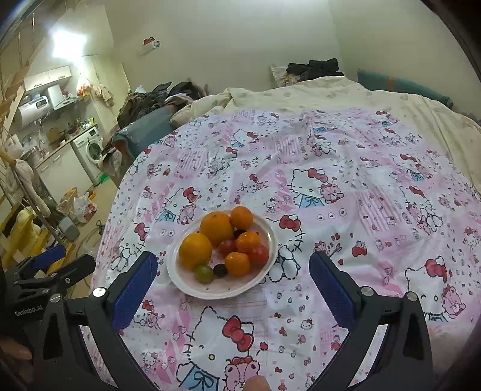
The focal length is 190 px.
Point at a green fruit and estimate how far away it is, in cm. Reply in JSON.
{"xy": [204, 273], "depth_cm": 28.1}
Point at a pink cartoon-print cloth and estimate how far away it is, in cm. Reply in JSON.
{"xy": [346, 186], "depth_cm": 33.4}
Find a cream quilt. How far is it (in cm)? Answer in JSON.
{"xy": [331, 93], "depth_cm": 90.4}
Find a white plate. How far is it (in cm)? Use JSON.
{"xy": [192, 290], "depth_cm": 25.7}
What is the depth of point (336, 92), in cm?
88.8
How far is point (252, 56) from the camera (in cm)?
124.0
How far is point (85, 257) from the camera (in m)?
0.123
